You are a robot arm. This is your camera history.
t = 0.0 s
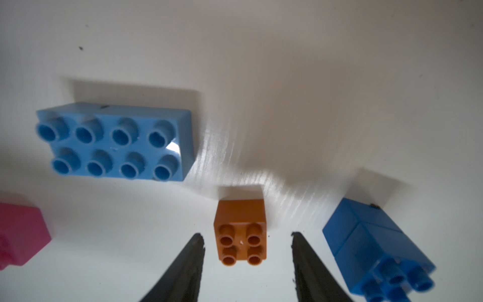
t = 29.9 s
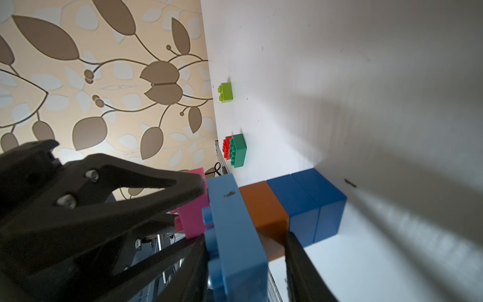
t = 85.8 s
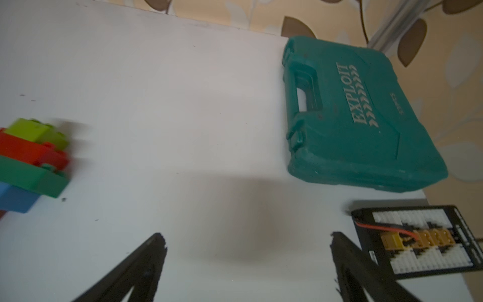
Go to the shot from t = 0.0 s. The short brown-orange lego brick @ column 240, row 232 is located 1 cm from the end effector's fingertips.
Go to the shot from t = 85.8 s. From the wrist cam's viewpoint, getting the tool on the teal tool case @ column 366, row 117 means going up.
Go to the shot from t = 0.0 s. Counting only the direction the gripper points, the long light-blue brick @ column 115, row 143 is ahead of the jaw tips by 1 cm.
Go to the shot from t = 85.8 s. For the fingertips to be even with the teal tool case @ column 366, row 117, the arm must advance 16 cm.
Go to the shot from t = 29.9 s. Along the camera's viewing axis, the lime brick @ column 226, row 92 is 32 cm out.
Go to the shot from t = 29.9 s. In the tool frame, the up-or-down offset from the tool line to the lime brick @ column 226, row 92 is 3 cm up.
